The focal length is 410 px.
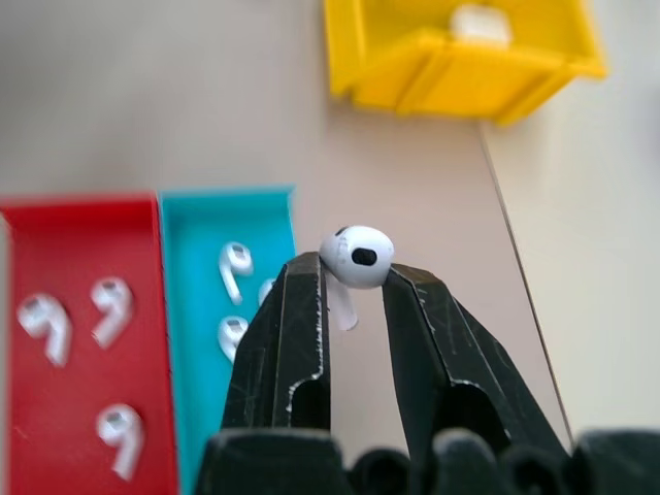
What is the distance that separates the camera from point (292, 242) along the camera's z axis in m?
0.238

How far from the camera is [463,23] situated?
304 millimetres

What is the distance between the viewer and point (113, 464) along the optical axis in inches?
7.30

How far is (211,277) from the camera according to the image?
21.9 cm

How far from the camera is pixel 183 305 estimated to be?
0.211 meters

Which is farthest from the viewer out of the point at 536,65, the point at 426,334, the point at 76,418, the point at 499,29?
the point at 499,29

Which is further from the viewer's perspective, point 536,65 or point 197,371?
point 536,65

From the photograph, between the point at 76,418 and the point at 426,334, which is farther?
the point at 76,418

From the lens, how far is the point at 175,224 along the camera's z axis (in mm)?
220

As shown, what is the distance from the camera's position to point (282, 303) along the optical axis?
0.073 meters

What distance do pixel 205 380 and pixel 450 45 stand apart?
0.225 metres

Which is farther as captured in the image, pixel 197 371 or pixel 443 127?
pixel 443 127

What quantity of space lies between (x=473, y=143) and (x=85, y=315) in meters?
0.274

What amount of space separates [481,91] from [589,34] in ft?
0.242

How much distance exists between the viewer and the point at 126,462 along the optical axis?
7.28 inches

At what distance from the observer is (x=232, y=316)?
21.7 cm

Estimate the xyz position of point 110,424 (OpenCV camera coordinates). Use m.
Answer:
(-0.098, 0.081, 0.185)

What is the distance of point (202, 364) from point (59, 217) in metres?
0.103

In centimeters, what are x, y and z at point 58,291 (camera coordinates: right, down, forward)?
(-13.2, 2.2, 19.9)

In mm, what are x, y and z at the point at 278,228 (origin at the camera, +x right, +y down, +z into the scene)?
(-27, -11, 238)

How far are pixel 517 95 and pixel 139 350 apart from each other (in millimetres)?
290

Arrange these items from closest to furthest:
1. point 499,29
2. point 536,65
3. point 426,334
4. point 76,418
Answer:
point 426,334, point 76,418, point 536,65, point 499,29

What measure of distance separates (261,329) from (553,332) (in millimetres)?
264
